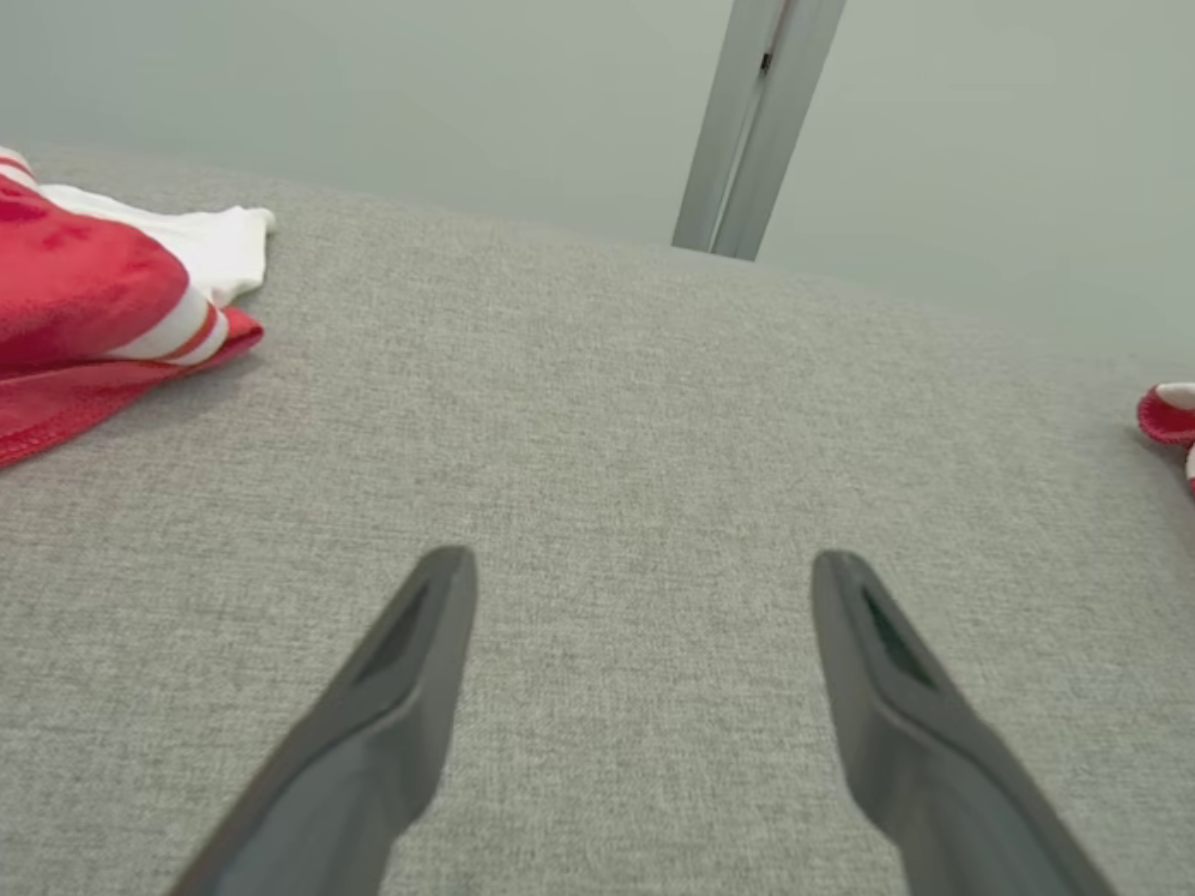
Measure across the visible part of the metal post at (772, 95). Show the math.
Physical span ≈ 7.8 cm
Edge pixels: (713, 78), (810, 106)
Span in pixels = √((810 - 713)² + (106 - 78)²) = 101 px
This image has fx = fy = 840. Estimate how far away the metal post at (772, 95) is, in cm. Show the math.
Depth = focal length · physical span / span in pixels = 840 · 7.8 / 101 = 64.9 cm
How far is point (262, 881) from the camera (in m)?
0.065
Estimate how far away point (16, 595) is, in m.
0.167
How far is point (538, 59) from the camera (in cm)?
60.1
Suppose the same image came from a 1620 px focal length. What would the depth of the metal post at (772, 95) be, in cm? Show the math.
Depth = focal length · physical span / span in pixels = 1620 · 7.8 / 101 = 125.1 cm
